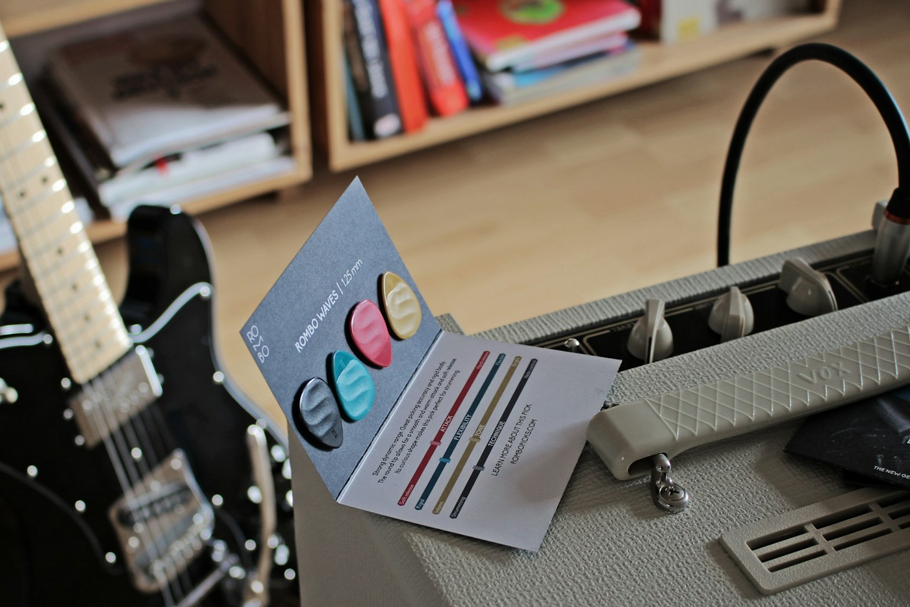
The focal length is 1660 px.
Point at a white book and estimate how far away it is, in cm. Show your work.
Location: (162, 90)
Edges: (52, 80), (279, 103)
Size in pixels = sqrt((279 - 52)^2 + (103 - 80)^2) = 228 px
Actual size ≈ 25.5 cm
Distance = focal length * actual size / size in pixels = 1660 * 25.5 / 228 = 185.7 cm
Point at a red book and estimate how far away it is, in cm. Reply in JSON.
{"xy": [434, 51], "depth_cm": 191.5}
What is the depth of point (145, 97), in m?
1.840
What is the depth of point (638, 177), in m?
1.996
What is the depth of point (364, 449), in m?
0.965
